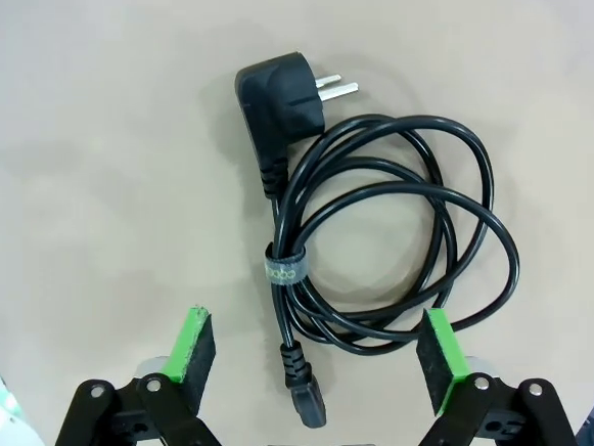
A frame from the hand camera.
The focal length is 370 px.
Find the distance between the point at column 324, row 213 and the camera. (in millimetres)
169 millimetres
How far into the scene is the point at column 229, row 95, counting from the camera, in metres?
0.165 metres
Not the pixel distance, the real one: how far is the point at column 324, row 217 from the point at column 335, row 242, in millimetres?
29 millimetres
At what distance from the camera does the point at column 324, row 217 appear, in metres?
0.170 metres
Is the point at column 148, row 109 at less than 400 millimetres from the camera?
yes
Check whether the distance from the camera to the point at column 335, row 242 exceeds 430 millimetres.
no
